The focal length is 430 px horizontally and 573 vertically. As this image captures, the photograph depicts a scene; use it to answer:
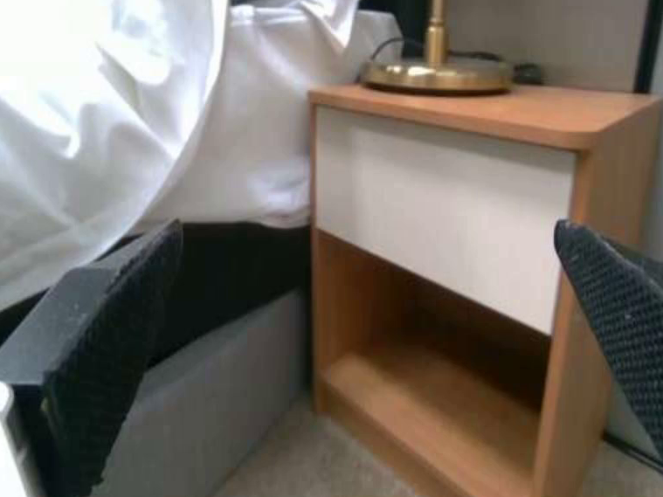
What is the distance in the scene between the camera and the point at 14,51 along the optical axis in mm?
371

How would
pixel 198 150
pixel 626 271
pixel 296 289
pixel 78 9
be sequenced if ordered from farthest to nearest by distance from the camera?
1. pixel 296 289
2. pixel 198 150
3. pixel 78 9
4. pixel 626 271

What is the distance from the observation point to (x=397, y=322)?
3.063 feet

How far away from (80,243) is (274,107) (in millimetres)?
283

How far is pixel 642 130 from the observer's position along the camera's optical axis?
0.544 metres

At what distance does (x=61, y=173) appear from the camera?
0.397m

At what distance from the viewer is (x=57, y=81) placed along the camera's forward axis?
1.265 ft

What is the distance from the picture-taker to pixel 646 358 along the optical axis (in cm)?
8.8

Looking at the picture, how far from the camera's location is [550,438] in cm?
50.8

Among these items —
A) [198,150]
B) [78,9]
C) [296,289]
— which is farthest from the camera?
[296,289]

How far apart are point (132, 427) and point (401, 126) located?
471mm

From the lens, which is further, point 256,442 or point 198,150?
point 256,442

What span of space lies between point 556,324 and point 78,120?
0.516 metres

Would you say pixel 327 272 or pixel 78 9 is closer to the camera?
pixel 78 9

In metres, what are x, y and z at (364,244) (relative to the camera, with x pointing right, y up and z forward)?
(0.051, 0.005, 0.641)

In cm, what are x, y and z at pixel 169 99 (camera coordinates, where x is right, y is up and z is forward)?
(-16.9, 11.7, 43.8)

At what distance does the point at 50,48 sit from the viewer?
386mm

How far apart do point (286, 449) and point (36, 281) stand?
1.597 ft

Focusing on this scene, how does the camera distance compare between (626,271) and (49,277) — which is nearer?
(626,271)

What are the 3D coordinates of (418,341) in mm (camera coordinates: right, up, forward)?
(186, -148, 900)

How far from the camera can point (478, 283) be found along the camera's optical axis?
0.526m

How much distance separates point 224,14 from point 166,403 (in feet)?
1.359

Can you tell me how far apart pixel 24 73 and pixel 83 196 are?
3.72 inches
